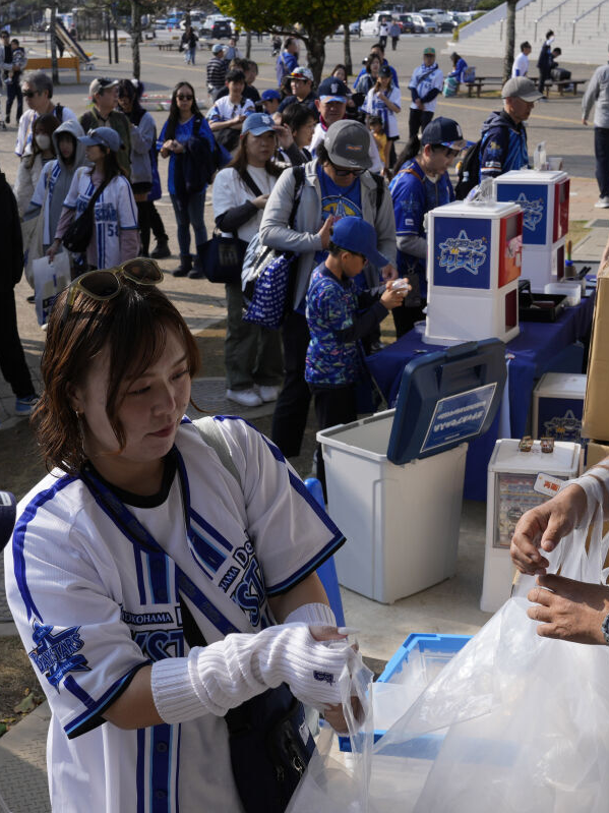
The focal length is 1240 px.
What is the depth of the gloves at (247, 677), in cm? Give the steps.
Edge pixels: (151, 681), (346, 663)
Physical span ≈ 25.6 cm
Span in the image = √((346 - 151)² + (681 - 663)²) = 196 px
Depth = focal length · physical span / span in the image = 1240 · 25.6 / 196 = 162.0 cm
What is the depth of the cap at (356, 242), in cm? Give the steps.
Edge pixels: (331, 237), (389, 259)
Physical span ≈ 25.5 cm
Span in the image = √((389 - 331)² + (259 - 237)²) = 62 px
Depth = focal length · physical span / span in the image = 1240 · 25.5 / 62 = 510.0 cm
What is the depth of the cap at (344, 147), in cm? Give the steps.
Edge pixels: (347, 118), (347, 169)
Physical span ≈ 21.1 cm
Span in the image = 169 - 118 = 51 px
Depth = focal length · physical span / span in the image = 1240 · 21.1 / 51 = 513.0 cm
